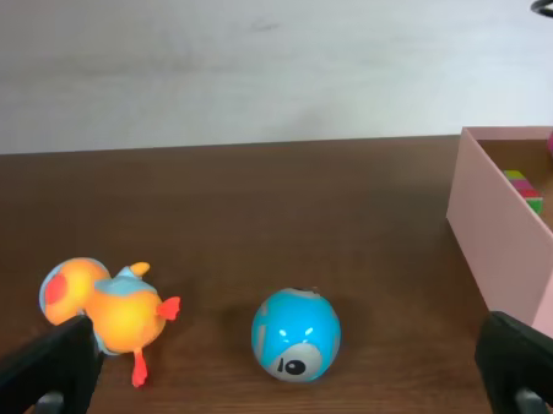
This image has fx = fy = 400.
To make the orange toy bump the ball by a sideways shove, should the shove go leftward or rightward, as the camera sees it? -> Rightward
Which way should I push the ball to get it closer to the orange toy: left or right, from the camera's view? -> Left
